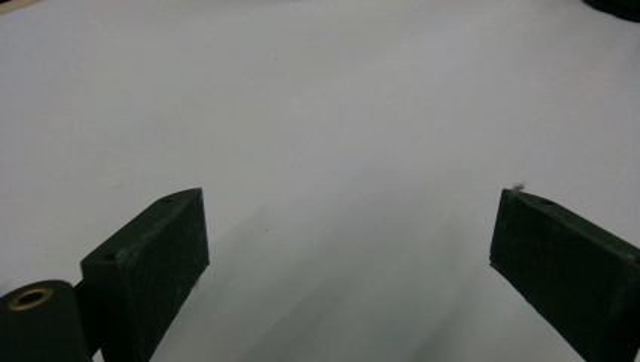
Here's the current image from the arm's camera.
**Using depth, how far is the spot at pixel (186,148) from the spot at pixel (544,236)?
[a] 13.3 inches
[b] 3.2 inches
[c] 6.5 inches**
c

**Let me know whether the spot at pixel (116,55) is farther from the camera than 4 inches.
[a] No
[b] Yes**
b

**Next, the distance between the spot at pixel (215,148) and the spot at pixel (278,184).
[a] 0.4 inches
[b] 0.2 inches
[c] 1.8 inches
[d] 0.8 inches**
c

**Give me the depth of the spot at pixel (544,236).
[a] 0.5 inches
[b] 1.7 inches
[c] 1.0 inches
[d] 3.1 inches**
d

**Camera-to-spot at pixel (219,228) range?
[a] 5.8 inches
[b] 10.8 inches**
a

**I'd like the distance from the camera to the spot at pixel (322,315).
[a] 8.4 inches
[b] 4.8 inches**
b

